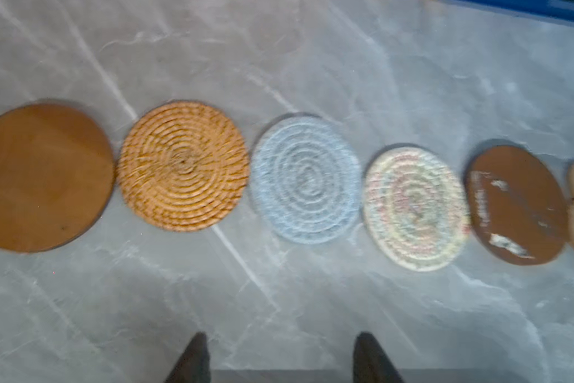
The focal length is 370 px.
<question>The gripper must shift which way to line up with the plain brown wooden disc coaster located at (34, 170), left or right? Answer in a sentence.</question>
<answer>Horizontally, the plain brown wooden disc coaster located at (34, 170) is offset from the gripper to the left.</answer>
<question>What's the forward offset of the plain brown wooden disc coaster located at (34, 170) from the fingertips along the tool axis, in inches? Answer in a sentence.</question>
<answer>The forward offset of the plain brown wooden disc coaster located at (34, 170) from the gripper's fingertips along the approach axis is 7.4 inches.</answer>
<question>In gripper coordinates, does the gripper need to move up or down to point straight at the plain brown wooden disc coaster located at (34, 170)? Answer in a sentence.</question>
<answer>To aim directly at the plain brown wooden disc coaster located at (34, 170), the end effector must shift, in its own frame, down.</answer>
